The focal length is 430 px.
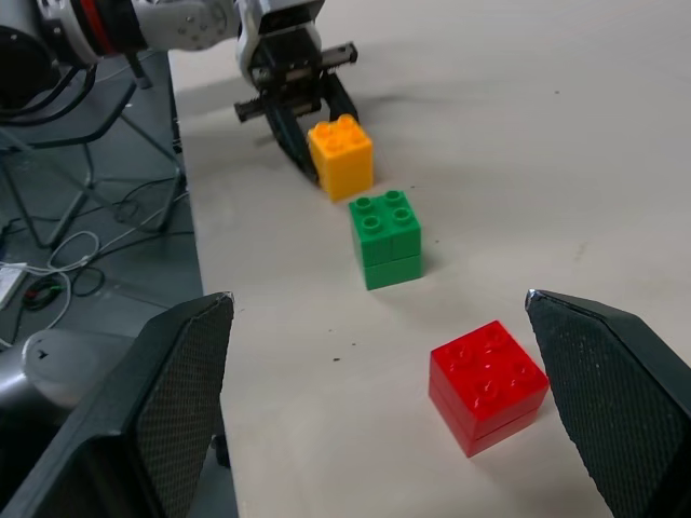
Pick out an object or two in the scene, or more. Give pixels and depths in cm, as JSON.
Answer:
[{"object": "red cube", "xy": [488, 384], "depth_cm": 14.8}]

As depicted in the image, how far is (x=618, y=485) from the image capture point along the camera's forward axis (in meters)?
0.070

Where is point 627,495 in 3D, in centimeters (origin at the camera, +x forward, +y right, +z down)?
(6.8, 4.5, 3.7)

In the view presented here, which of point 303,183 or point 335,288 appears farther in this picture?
point 303,183

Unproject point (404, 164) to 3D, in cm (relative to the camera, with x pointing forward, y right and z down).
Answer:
(29.3, 4.3, -6.5)

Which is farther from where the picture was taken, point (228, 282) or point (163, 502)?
point (228, 282)

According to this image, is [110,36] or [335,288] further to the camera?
[110,36]

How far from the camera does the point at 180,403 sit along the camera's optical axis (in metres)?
0.068

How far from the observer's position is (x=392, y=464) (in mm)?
167

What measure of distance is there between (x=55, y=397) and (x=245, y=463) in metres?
0.234

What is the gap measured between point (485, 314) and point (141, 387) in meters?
0.176

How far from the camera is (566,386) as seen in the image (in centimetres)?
8.6

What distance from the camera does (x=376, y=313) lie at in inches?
8.53

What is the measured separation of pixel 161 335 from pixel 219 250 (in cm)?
19.8

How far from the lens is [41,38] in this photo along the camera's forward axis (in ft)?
0.942

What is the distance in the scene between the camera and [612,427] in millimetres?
71

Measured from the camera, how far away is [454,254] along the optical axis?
0.772 ft

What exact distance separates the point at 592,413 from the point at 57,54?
376mm
